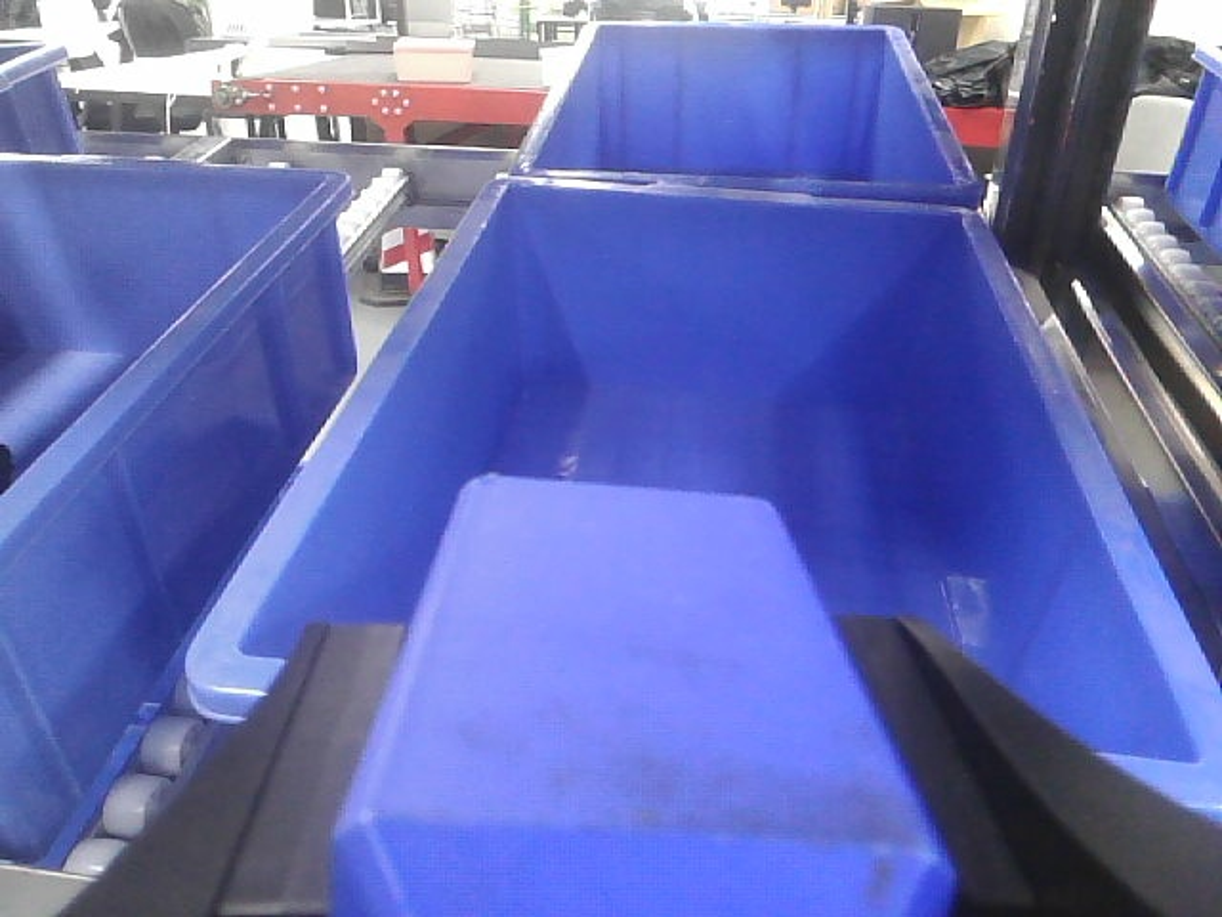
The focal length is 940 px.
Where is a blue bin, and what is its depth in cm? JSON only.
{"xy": [816, 109], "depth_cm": 108.0}
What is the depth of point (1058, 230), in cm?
98.8
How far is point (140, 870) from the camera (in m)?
0.068
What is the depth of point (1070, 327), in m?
0.940
